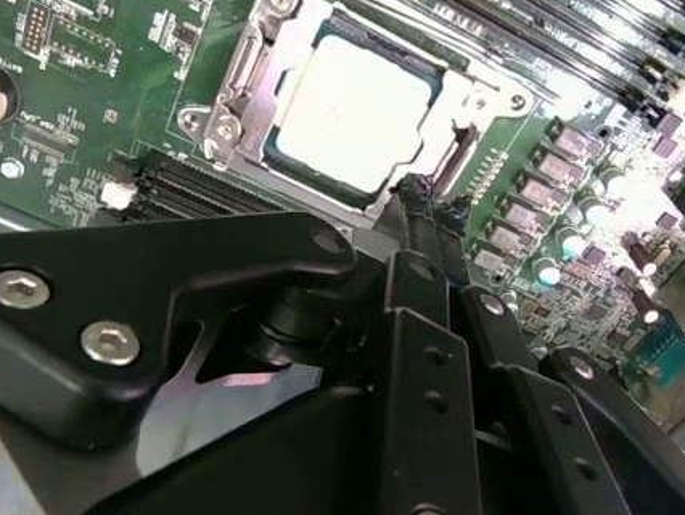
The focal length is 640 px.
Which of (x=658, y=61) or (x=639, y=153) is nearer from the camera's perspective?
(x=658, y=61)

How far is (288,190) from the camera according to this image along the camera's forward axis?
0.228 metres

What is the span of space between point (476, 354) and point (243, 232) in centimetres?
4.4

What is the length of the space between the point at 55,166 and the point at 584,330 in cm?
21.1

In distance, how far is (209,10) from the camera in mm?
201

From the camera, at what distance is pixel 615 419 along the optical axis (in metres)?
0.104

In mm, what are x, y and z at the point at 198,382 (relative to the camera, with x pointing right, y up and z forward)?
(-22, -19, 99)

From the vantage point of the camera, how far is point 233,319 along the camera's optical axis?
0.109m

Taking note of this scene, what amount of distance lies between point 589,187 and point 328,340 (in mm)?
149

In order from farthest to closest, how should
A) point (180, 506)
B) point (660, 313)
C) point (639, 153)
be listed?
point (660, 313) → point (639, 153) → point (180, 506)

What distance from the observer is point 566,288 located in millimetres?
245

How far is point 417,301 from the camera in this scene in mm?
108

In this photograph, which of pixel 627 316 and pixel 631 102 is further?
pixel 627 316

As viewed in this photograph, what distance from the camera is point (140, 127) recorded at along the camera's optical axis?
22.2cm

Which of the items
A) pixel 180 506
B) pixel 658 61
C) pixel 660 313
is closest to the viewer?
pixel 180 506

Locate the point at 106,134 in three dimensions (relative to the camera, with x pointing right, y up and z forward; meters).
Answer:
(-0.081, 0.043, 0.224)

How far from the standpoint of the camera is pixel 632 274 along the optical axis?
239 millimetres

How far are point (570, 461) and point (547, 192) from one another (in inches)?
5.93

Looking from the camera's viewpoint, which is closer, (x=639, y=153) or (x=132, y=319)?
(x=132, y=319)

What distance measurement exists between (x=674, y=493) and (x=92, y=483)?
8.1cm

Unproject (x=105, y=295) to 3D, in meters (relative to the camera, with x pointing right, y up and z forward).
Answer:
(-0.029, -0.005, 0.078)

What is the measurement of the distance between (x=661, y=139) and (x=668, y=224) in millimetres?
34

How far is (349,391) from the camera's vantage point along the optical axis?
87 millimetres
